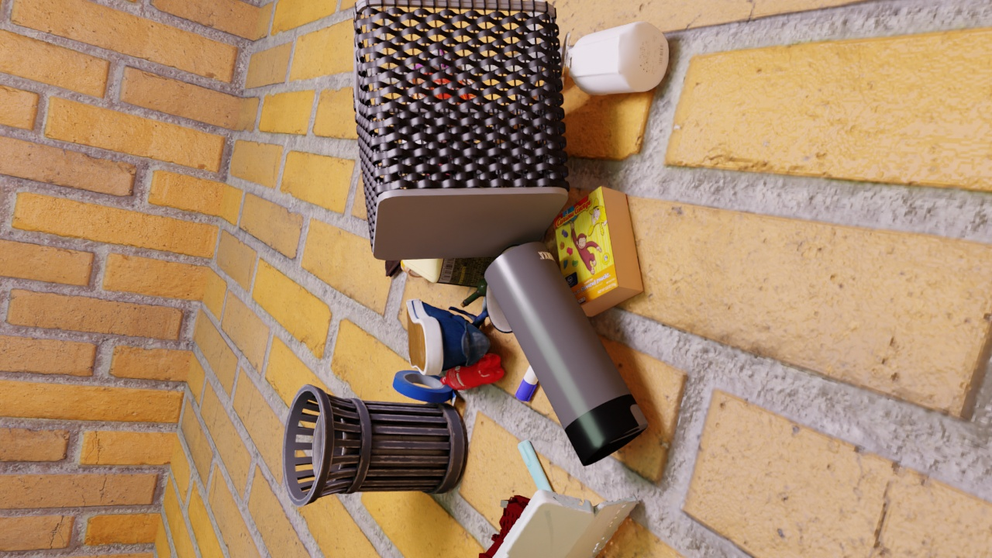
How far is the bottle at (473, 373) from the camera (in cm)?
103.8
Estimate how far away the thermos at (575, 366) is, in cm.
79.0
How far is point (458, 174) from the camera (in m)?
1.103
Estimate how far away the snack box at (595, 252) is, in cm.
84.2
